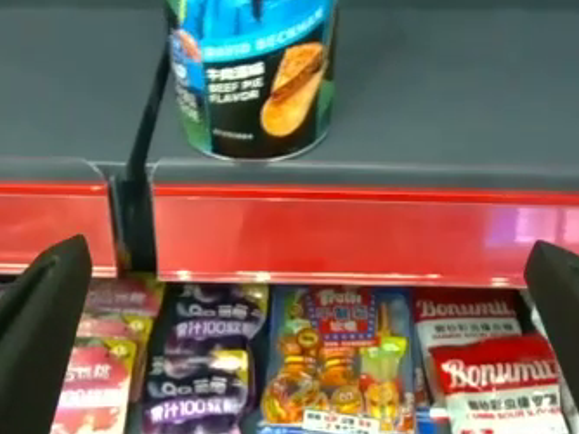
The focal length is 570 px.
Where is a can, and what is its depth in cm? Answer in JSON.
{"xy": [253, 13], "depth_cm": 18.1}
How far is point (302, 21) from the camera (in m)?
0.187
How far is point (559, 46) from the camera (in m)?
0.284
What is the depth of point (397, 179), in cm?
22.1
